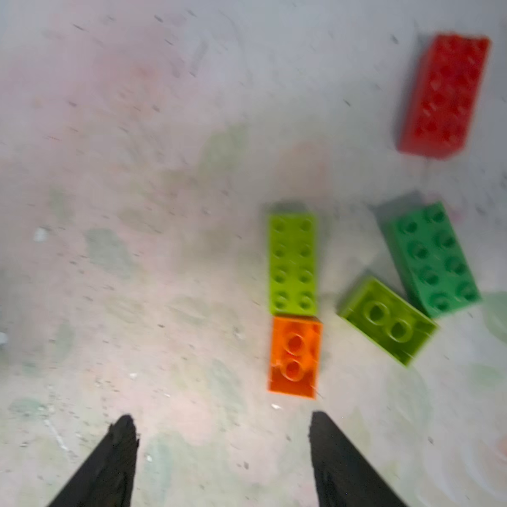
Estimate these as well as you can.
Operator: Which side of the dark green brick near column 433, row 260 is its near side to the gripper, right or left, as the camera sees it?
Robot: Left.
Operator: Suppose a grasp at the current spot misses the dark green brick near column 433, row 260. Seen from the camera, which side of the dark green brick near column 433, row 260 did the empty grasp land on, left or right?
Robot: Left.
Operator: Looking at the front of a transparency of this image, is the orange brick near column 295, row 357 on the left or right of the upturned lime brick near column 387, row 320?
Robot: Left.
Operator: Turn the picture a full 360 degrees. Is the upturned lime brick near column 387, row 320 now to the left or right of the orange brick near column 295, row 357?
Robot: Right.
